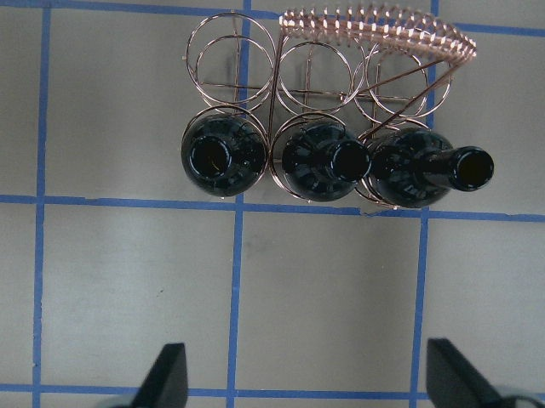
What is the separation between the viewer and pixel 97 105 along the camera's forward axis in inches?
19.06

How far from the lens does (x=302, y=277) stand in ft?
1.65

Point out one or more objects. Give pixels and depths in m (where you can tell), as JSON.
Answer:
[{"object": "basket", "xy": [229, 51], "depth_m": 0.488}, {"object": "bottles", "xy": [318, 161]}]

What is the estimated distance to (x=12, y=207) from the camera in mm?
485

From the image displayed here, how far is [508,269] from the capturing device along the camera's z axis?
516 millimetres

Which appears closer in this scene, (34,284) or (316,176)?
(316,176)

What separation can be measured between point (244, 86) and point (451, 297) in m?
0.38

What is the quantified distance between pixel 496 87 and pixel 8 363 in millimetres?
713

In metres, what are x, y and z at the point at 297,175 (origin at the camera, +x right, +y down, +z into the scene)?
(0.017, -0.022, 0.334)

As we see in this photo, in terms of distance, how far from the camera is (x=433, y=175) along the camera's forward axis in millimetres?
282

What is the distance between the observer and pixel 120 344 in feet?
1.63

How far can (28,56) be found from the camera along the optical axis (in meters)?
0.48

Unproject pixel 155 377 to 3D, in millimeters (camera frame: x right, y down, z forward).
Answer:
(-37, 53, 118)

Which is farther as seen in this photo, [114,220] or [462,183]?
[114,220]

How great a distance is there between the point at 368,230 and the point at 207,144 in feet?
1.04

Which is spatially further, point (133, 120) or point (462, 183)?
point (133, 120)

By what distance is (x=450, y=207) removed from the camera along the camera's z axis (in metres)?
0.51

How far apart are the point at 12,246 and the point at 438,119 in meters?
0.56
